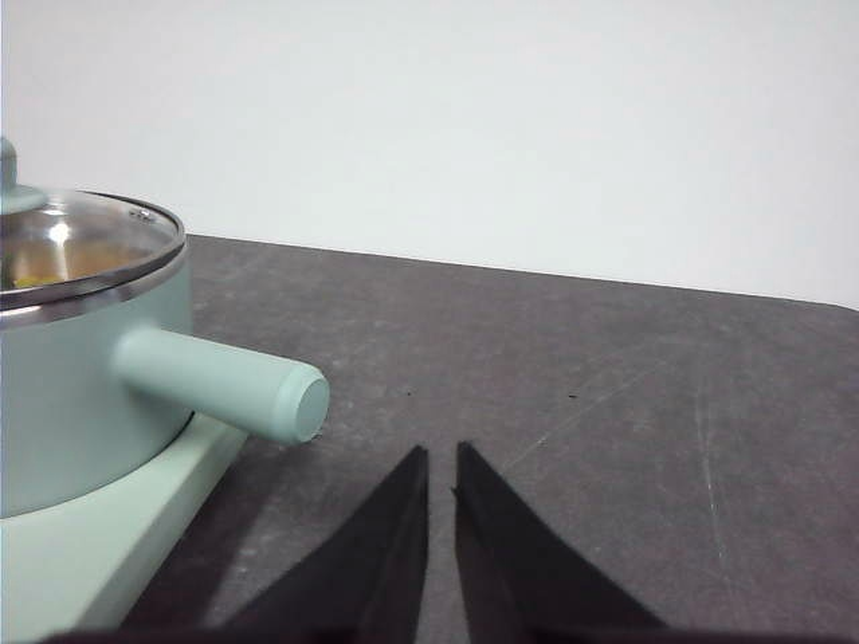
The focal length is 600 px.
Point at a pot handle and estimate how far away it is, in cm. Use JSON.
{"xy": [273, 396], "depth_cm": 21.7}
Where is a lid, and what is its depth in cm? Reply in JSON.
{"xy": [124, 234], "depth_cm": 30.2}
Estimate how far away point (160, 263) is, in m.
0.256
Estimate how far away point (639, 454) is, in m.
0.410
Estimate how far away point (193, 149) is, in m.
0.734
